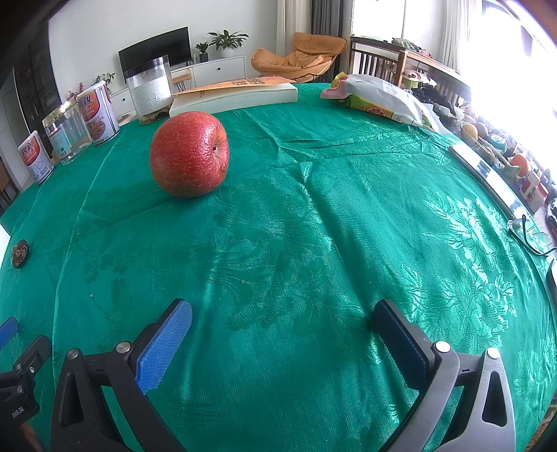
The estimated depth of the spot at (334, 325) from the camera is 4.1 inches.
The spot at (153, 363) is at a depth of 2.5 inches.
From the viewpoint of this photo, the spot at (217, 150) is 5.5 inches away.
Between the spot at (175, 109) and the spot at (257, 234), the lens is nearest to the spot at (257, 234).
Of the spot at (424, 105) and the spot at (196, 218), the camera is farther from the spot at (424, 105).
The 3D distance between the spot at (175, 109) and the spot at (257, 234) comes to 10.4 inches.
